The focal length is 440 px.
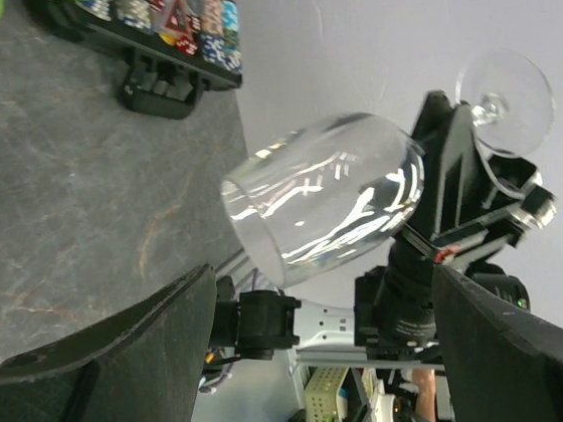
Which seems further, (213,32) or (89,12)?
(213,32)

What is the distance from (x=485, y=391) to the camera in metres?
0.09

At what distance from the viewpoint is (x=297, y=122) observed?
2.651ft

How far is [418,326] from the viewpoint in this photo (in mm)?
327

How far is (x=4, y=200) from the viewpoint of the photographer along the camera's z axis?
40.0 cm

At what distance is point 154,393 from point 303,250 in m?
0.10

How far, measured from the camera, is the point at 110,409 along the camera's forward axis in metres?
0.08

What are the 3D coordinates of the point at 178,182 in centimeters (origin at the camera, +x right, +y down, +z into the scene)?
(-14.0, -3.9, 62.4)

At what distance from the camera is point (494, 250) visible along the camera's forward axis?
0.29 metres

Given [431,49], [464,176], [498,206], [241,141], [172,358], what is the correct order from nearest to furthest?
[172,358] → [464,176] → [498,206] → [431,49] → [241,141]

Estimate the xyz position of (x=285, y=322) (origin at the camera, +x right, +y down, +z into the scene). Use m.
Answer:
(0.006, 0.142, 0.557)

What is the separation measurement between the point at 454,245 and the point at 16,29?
1.397 feet

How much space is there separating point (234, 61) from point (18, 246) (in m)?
0.40

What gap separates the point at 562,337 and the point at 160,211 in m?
0.55

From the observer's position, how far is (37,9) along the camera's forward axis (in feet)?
1.42

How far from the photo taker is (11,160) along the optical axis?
40.9 cm

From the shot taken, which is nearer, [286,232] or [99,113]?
[286,232]

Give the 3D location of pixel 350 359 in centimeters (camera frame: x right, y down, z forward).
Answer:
(14.8, 31.7, 91.0)

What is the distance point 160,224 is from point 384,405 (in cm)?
128.3

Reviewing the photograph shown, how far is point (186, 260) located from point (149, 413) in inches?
21.26

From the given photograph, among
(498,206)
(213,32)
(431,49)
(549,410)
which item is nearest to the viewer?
(549,410)

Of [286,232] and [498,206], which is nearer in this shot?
[286,232]

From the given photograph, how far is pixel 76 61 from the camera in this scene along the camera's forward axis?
48.4 cm
